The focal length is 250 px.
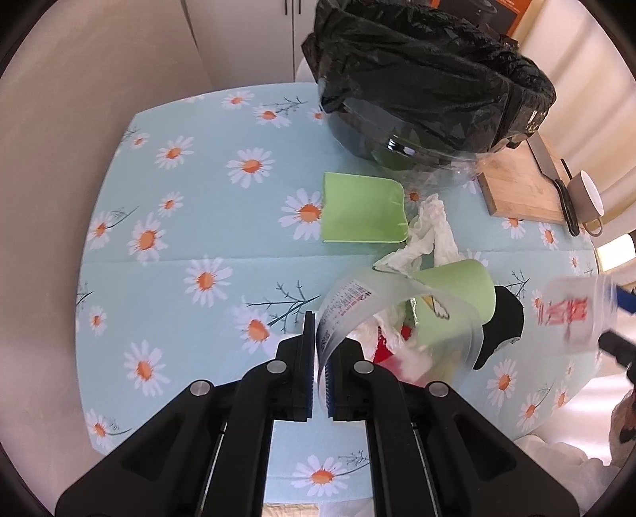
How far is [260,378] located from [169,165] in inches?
12.88

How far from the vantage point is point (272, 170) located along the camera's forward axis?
0.28 metres

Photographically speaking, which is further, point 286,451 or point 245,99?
point 245,99

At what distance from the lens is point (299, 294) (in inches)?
9.38

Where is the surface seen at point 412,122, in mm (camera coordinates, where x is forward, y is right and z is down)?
(158, 73, -105)

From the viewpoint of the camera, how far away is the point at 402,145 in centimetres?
19.7

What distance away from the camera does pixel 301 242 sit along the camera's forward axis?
254 mm

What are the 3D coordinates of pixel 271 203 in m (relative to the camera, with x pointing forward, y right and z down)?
(0.266, -0.051, -0.062)

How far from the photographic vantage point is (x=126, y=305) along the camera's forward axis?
223mm

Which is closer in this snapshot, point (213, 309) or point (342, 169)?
point (213, 309)

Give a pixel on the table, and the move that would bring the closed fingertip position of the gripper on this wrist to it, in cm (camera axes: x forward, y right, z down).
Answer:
[158, 278], offset (10.5, -17.9, -1.2)

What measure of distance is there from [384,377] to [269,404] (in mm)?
38

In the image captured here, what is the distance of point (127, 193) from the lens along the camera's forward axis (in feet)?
0.88

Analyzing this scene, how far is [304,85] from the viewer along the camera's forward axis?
0.34 meters

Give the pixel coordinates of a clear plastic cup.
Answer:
(398, 313)

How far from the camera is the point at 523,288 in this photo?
24.9 centimetres

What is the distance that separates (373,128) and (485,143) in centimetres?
10.2

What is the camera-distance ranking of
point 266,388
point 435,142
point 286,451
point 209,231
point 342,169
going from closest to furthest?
point 266,388
point 435,142
point 286,451
point 209,231
point 342,169
